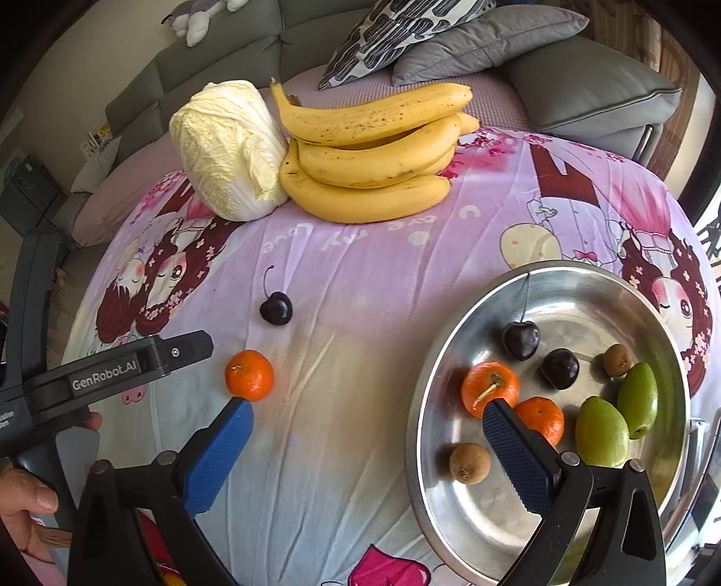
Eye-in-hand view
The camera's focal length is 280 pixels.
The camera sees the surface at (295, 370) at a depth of 212 mm.
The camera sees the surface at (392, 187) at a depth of 238 mm.
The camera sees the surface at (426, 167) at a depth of 222 mm.
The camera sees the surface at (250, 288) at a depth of 253 mm.
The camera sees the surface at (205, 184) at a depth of 217 mm.
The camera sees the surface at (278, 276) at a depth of 251 mm.
